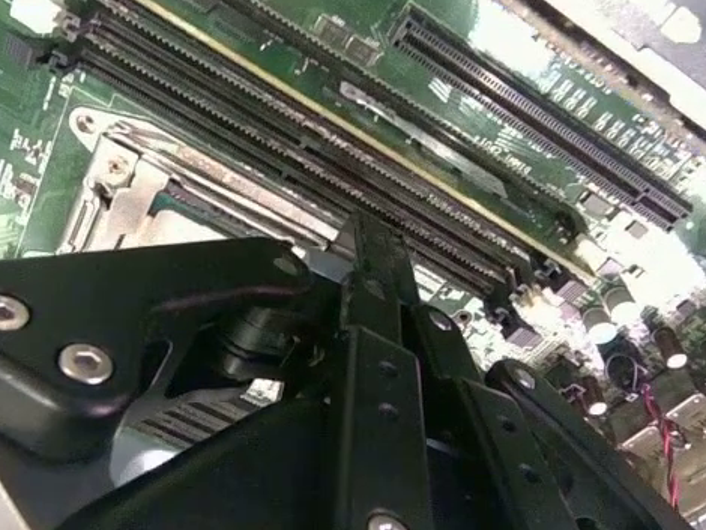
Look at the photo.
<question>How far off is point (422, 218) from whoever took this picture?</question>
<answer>Approximately 17.1 cm.</answer>
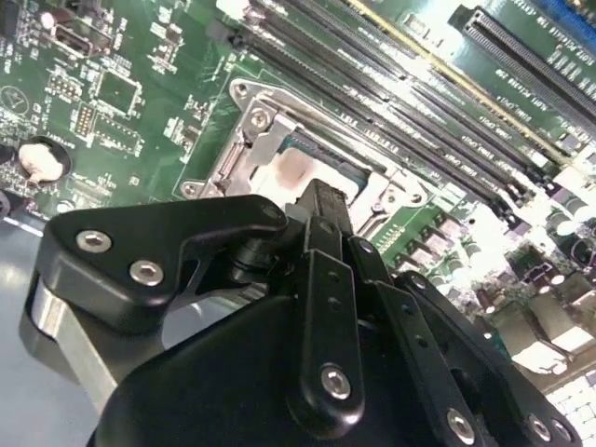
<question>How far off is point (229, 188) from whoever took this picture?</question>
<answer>Approximately 17.5 cm.</answer>
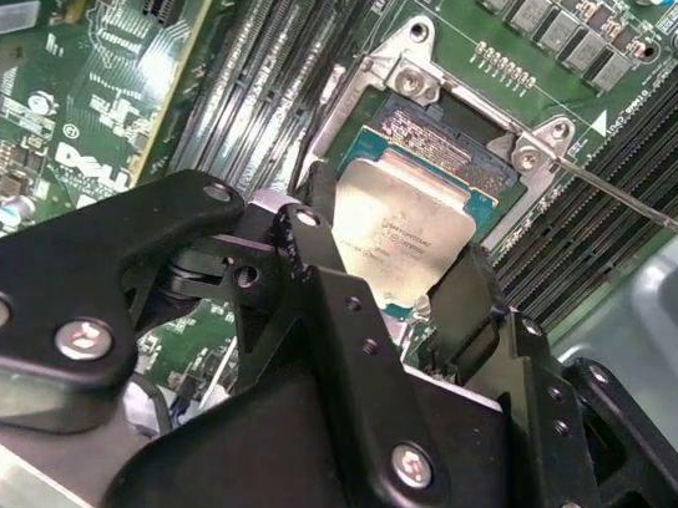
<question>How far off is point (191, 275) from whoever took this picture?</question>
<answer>Approximately 10.2 cm.</answer>
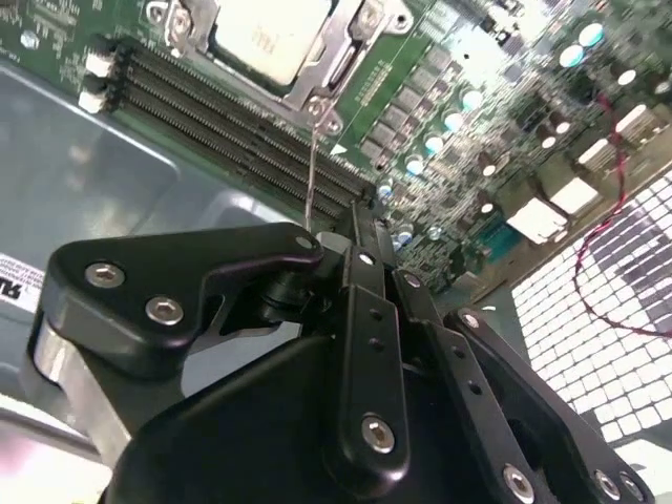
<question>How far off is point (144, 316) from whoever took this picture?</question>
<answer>Approximately 6.7 cm.</answer>
